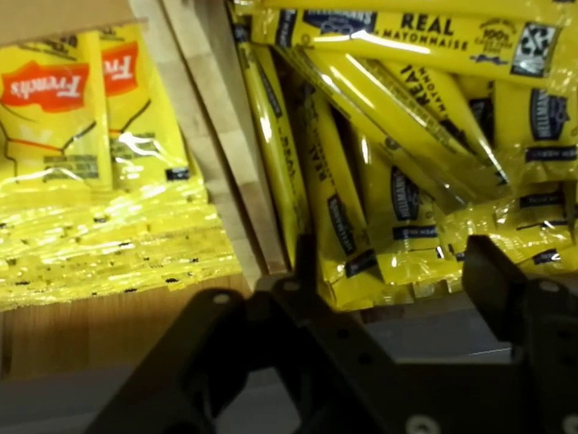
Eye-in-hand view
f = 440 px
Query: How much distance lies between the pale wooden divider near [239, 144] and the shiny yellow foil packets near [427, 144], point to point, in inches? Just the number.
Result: 2.7
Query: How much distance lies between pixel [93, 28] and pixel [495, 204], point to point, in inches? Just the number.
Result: 6.4
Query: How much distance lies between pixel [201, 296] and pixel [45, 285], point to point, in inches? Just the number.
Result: 4.6
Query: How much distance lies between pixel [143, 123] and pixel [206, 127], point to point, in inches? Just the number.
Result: 0.7
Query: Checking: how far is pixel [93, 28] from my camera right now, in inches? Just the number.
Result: 4.5
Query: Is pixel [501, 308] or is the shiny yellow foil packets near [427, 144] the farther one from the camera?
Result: shiny yellow foil packets near [427, 144]
